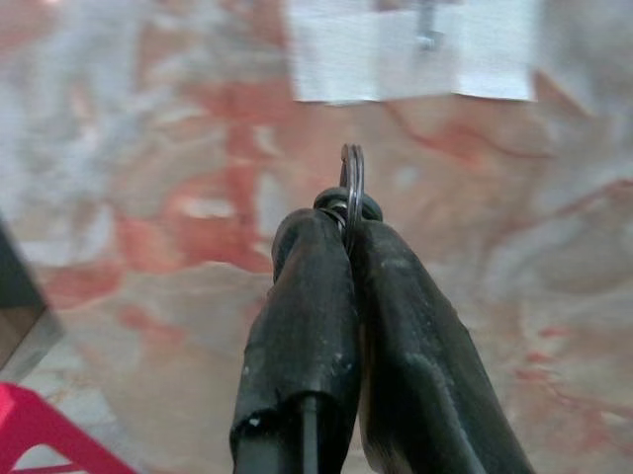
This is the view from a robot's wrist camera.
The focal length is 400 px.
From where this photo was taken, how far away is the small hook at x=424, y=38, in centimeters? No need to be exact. Around 16 centimeters.
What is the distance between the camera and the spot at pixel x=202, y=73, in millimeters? About 165 millimeters.
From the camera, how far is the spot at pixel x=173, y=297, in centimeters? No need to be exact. The spot at pixel x=173, y=297 sits about 22 centimeters away.
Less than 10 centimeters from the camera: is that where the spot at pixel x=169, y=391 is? nope
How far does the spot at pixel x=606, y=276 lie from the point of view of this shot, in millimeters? 231 millimeters.
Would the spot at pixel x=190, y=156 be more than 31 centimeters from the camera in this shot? nope
